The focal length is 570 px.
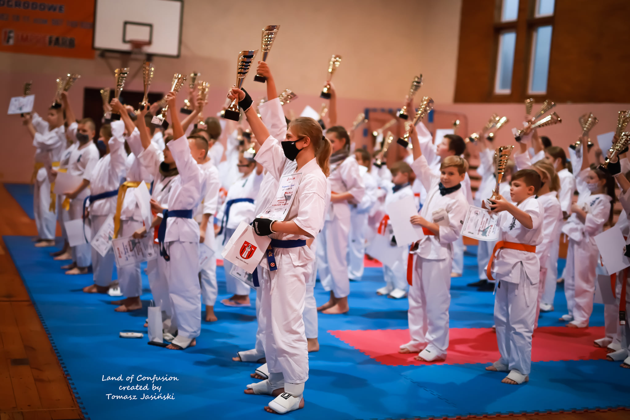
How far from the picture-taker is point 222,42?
13.8 m

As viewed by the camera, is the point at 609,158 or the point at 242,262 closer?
the point at 242,262

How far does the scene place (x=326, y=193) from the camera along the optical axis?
3.28 meters

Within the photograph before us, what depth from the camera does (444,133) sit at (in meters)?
8.92

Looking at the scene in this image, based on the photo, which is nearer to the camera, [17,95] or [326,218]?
[326,218]

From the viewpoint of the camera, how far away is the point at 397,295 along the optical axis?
6430mm

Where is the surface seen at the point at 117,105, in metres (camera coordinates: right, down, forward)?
(-1.46, -0.77, 4.23)

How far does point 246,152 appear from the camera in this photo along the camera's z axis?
5117 millimetres

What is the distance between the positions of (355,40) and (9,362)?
12996 mm

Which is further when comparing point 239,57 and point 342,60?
point 342,60

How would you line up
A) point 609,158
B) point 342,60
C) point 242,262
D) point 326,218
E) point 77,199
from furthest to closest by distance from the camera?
point 342,60, point 77,199, point 326,218, point 609,158, point 242,262

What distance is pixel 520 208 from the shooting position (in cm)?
393

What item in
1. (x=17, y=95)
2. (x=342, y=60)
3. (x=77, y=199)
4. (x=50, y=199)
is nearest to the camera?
(x=77, y=199)

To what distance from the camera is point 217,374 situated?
146 inches

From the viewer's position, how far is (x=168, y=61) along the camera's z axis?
13.5m

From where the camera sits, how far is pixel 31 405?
306 centimetres

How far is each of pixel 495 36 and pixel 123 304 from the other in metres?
11.1

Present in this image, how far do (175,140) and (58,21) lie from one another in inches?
413

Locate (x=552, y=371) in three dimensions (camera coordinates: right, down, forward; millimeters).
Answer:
(1783, 1210, 4285)

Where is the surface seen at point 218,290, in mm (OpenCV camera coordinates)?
(-1062, 884, 6297)

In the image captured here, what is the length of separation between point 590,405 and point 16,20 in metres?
13.1

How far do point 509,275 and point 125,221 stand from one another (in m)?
3.33

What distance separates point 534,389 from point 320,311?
225 centimetres
